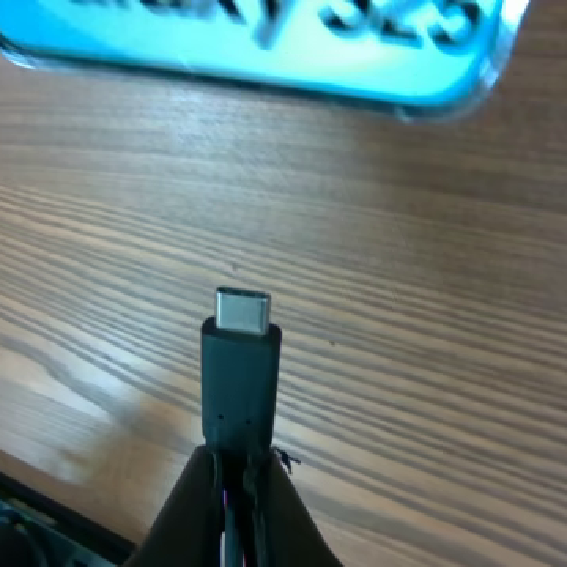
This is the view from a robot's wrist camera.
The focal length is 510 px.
Wrist-cam up/down from the tool axis toward the charger at column 241, row 355	Up.
the charger at column 241, row 355 camera depth	0.08 m.
